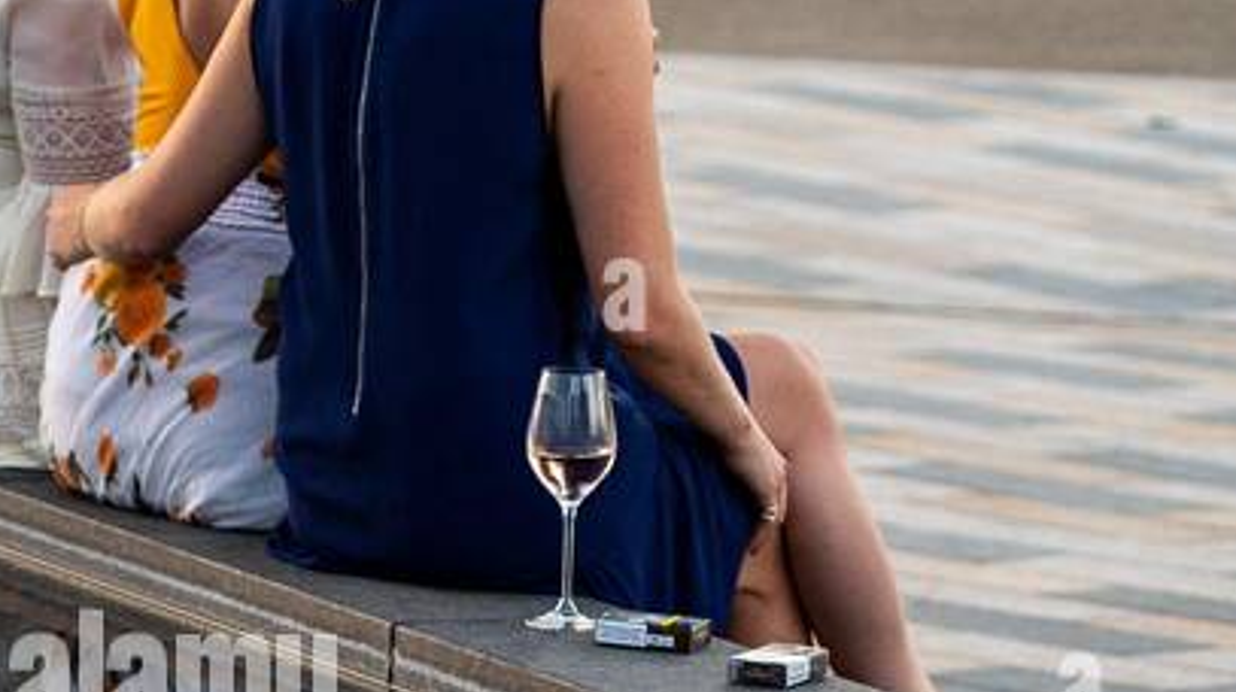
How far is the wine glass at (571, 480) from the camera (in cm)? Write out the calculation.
Opposite edges: (571, 363), (571, 632)
Real span ~ 27.7 cm
Span in the image = 632 - 363 = 269 px
Focal length ~ 6440 px
Depth = focal length * real span / span in the image = 6440 * 27.7 / 269 = 663.2 cm
